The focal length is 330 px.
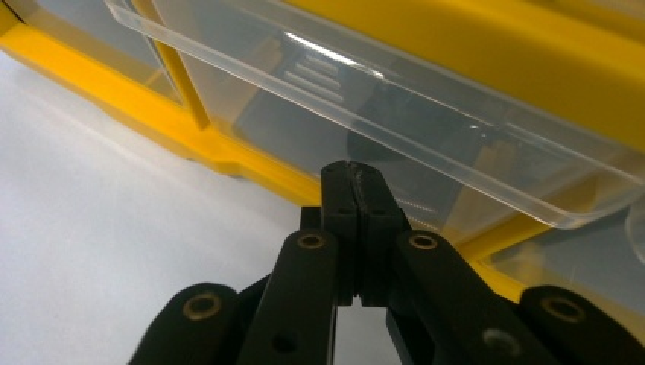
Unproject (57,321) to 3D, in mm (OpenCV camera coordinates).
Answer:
(-109, 58, 136)

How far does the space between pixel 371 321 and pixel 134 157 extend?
14.0cm

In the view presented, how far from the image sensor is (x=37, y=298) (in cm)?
13.9

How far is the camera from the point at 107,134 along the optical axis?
0.172 meters

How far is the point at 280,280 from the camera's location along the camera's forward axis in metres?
0.061

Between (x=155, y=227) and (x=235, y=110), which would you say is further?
(x=155, y=227)

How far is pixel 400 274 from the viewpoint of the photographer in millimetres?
69

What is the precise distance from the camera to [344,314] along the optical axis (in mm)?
140

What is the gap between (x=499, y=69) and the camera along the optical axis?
51 mm

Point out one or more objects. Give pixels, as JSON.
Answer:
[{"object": "clear plastic drawer", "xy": [426, 114]}]

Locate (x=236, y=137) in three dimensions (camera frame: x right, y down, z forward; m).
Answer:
(-0.036, -0.019, 0.139)

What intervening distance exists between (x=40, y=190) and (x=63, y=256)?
1.47 inches

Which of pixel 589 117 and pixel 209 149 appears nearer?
pixel 589 117

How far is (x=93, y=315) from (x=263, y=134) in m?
0.105

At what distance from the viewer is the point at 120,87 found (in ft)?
0.501

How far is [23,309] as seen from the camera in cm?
13.7

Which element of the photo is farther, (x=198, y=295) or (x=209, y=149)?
(x=209, y=149)

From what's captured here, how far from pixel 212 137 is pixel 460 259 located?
113 mm
